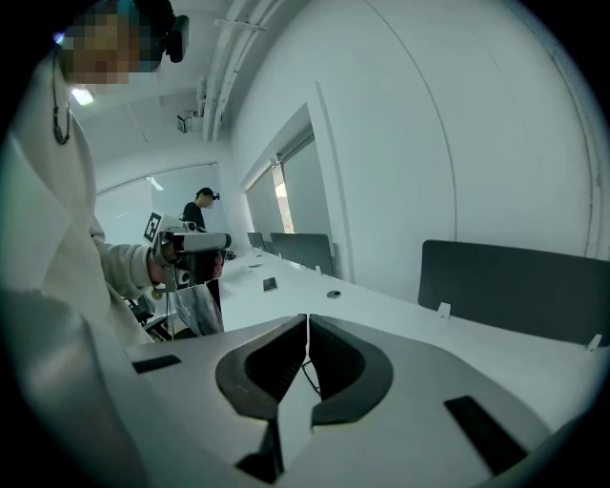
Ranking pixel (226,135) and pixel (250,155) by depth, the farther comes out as pixel (226,135).
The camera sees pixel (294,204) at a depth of 1.32 m.
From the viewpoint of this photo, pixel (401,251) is 0.52 m away.
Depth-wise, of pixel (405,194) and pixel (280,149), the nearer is pixel (405,194).
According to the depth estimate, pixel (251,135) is 1.32 m from the camera.
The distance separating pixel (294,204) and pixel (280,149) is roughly 0.54 m.
